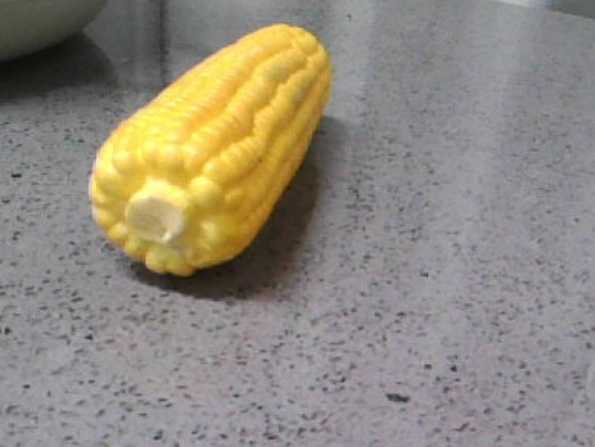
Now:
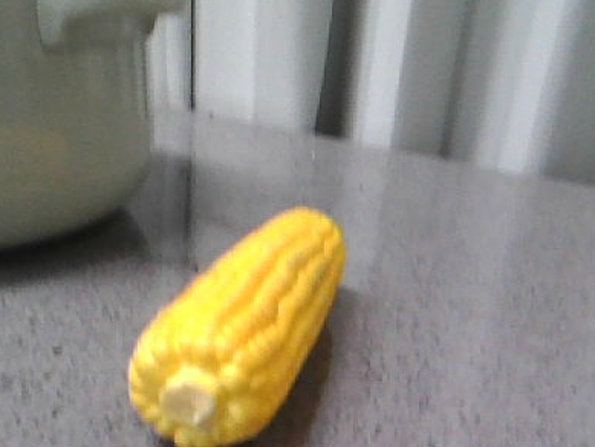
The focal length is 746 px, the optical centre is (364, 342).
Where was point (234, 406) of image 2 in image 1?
[208, 222]
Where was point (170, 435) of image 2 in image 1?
[140, 256]
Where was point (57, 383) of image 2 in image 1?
[16, 207]
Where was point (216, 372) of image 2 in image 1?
[186, 184]
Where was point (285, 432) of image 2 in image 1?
[266, 259]
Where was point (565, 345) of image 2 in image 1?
[568, 176]
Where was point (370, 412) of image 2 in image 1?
[359, 240]
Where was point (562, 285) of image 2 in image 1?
[566, 117]
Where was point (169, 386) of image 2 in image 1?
[134, 200]
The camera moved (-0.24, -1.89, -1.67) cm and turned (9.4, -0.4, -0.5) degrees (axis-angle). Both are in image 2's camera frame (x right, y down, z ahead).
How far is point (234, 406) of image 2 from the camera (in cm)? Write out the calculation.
In image 1: (208, 222)
Lens distortion: small
With the camera's turn undone = (208, 222) rotated by (-9.4, 0.4, 0.5) degrees = (216, 344)
Disparity in y = 344 - 406 = -62 px
Pixels from centre = 344 - 342 = 2 px
Depth = (focal length · move down - pixels from centre · move ahead) / disparity = (746 · (-1.89) - 2 · (-1.67)) / (-62) = (-1409.94 - (-3.34)) / (-62) = -1406.6 / (-62) = 22.7 cm
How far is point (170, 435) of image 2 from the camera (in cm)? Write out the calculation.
In image 1: (140, 256)
Lens distortion: small
With the camera's turn undone = (140, 256) rotated by (-9.4, 0.4, 0.5) degrees = (147, 377)
Disparity in y = 377 - 435 = -58 px
Pixels from centre = 377 - 342 = 35 px
Depth = (focal length · move down - pixels from centre · move ahead) / disparity = (746 · (-1.89) - 35 · (-1.67)) / (-58) = (-1409.94 - (-58.45)) / (-58) = -1351.49 / (-58) = 23.3 cm
